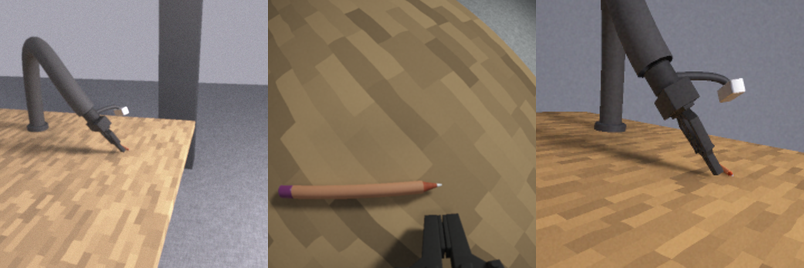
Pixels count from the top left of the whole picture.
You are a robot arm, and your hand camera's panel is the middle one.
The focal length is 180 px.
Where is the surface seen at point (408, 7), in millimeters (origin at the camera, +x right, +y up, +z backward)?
(3, 147, -173)

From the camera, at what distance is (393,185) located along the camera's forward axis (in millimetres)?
111

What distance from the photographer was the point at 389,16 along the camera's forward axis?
0.535ft

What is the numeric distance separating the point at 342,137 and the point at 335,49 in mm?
82

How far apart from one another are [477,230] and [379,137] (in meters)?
0.104

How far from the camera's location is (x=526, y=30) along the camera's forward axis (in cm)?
145.8

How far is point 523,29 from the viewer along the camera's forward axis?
1.455m

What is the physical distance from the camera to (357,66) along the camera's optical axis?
0.140 meters

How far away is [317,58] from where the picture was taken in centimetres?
13.7

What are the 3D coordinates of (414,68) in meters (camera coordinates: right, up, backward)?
(0.010, 0.057, -0.148)

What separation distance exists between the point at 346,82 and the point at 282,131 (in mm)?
63

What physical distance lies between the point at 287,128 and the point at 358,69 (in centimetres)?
7.3

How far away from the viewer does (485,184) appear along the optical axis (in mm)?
129

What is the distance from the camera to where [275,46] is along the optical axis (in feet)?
0.442

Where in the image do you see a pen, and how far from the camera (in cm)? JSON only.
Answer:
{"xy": [354, 190], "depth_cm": 10.6}
